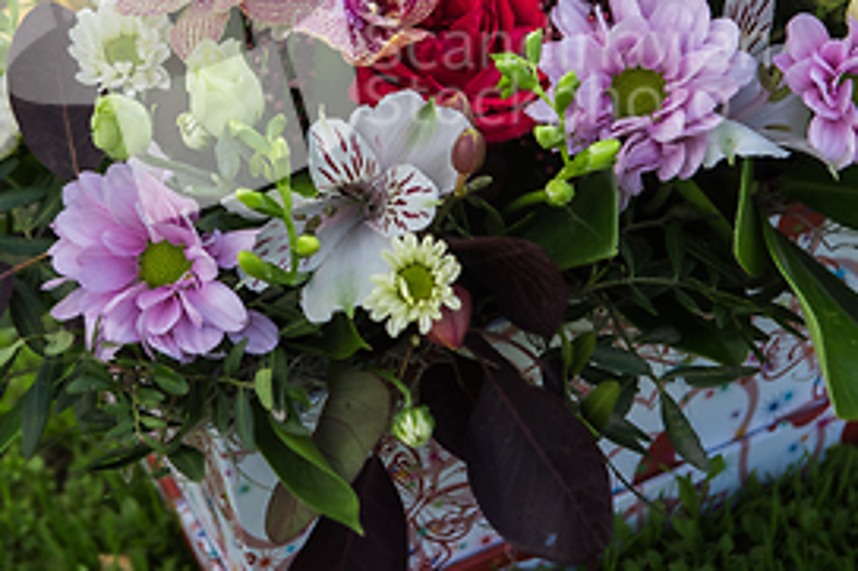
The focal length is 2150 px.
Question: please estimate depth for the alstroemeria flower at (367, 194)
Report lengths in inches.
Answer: 23.9

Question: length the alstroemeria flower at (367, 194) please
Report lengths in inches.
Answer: 2.7

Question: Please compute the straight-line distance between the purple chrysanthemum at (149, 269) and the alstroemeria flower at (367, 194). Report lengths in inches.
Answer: 2.5

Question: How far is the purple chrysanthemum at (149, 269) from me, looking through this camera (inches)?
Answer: 23.4

